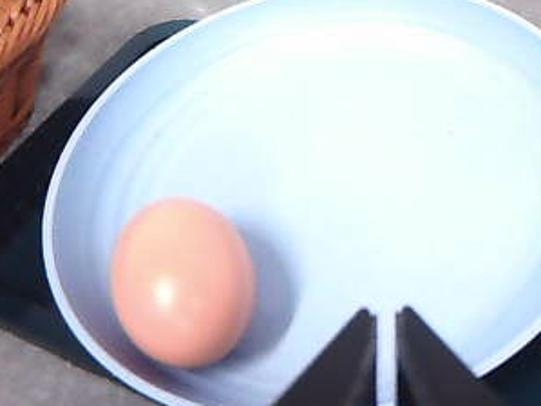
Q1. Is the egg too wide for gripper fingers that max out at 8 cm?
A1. no

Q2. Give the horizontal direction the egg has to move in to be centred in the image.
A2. right

